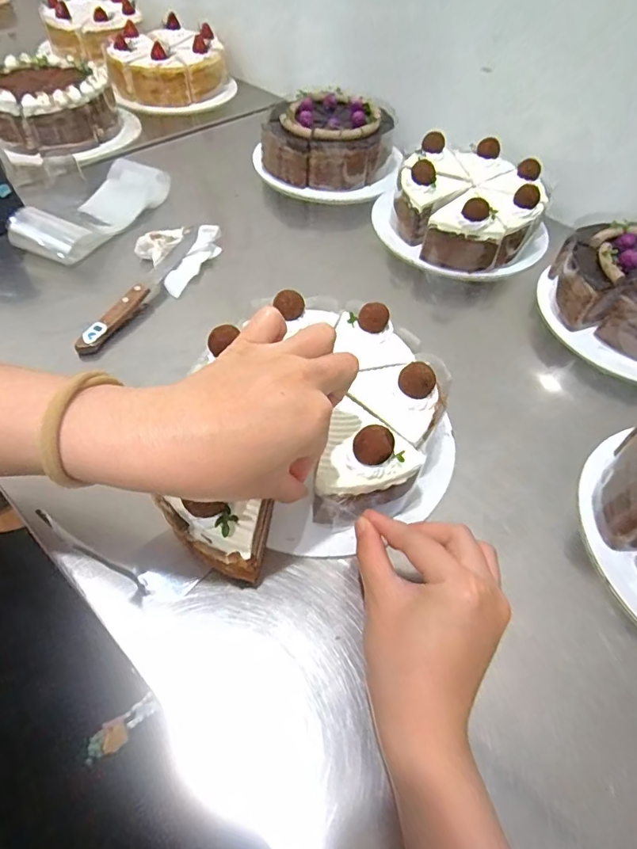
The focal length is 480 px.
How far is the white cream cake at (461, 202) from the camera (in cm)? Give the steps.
Edges: (393, 200), (548, 200)
Real size ≈ 18.0 cm
Apparent size = 548 - 393 = 155 px
Depth = focal length × real size / apparent size = 480 × 18.0 / 155 = 55.7 cm
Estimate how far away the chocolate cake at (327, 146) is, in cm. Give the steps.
Edges: (262, 127), (394, 127)
Real size ≈ 17.7 cm
Apparent size = 394 - 262 = 132 px
Depth = focal length × real size / apparent size = 480 × 17.7 / 132 = 64.4 cm
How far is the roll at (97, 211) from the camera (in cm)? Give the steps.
Edges: (20, 249), (168, 174)
Real size ≈ 19.0 cm
Apparent size = √((168 - 20)² + (249 - 174)²) = 166 px
Depth = focal length × real size / apparent size = 480 × 19.0 / 166 = 54.9 cm
